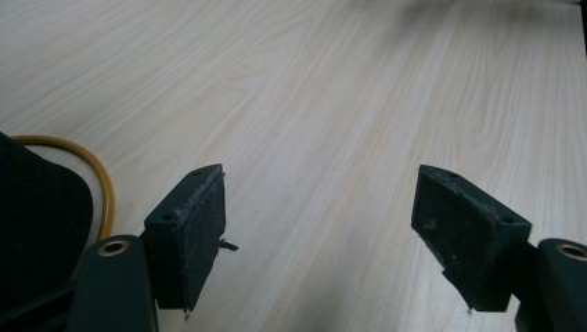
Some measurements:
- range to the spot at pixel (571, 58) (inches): 9.9
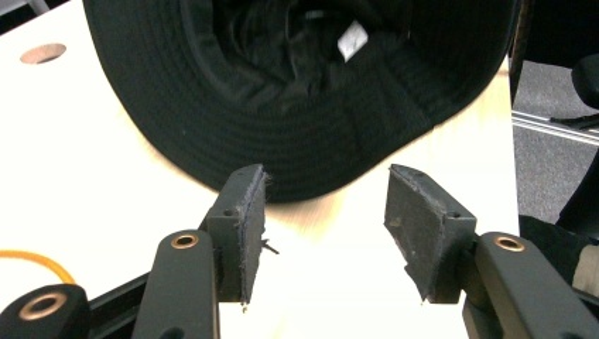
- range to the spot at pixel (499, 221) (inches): 8.9
